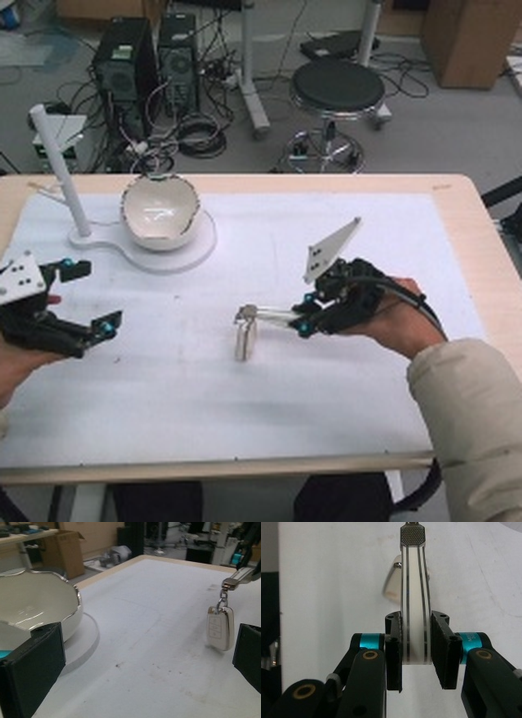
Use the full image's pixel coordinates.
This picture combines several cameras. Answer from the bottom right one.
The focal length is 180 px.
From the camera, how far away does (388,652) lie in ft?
0.23

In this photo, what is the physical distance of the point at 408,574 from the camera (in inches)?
3.73

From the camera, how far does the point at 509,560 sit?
0.760 ft

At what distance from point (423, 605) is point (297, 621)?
0.613 ft

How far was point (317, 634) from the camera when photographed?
8.41 inches

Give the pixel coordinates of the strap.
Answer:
(413, 603)

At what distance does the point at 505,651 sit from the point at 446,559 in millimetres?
136

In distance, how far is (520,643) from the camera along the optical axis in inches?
7.78

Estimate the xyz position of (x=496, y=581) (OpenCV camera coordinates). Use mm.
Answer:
(135, -49, 223)

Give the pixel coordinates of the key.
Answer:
(391,581)

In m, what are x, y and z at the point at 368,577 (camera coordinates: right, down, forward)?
(-0.030, -0.056, 0.234)

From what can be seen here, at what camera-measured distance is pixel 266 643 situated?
36.3 centimetres

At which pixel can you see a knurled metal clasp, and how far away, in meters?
(412, 535), 0.103 meters

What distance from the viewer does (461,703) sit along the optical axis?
183mm

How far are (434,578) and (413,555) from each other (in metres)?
0.14

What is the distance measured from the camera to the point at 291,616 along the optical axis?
8.75 inches

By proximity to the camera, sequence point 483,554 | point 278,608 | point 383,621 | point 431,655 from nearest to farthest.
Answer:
point 431,655, point 383,621, point 483,554, point 278,608

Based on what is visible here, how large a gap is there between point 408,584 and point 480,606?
158 millimetres

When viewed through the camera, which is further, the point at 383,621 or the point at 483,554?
the point at 483,554
